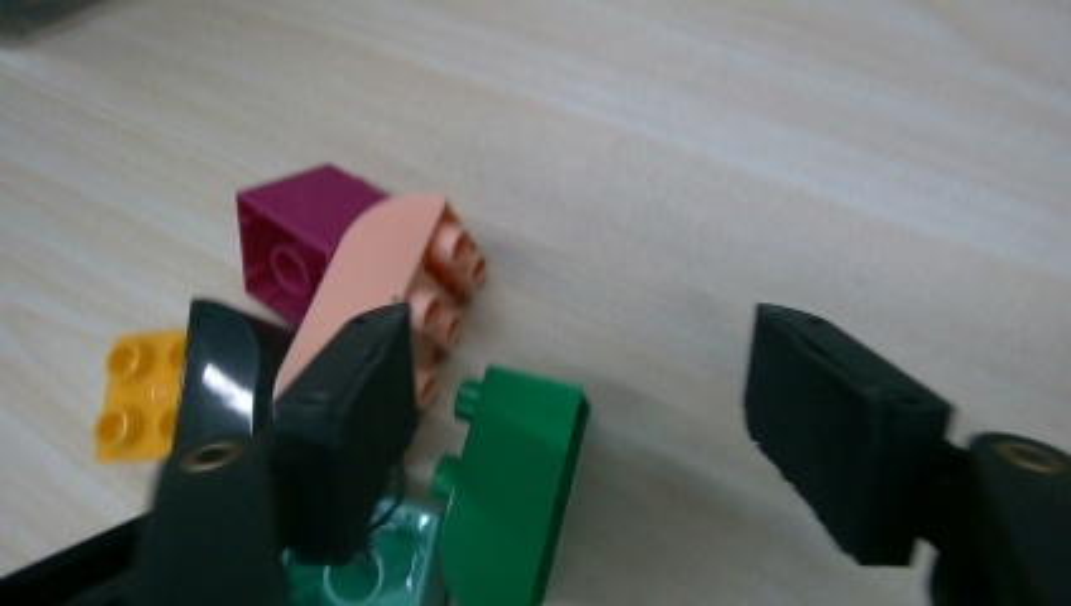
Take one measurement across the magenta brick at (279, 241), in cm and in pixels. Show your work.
True span ≈ 3.9 cm
Edge pixels: (248, 288), (330, 167)
Span in pixels = √((330 − 248)² + (288 − 167)²) = 146 px
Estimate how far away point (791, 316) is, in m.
0.09
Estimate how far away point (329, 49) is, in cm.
17.8
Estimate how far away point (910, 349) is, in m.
0.13
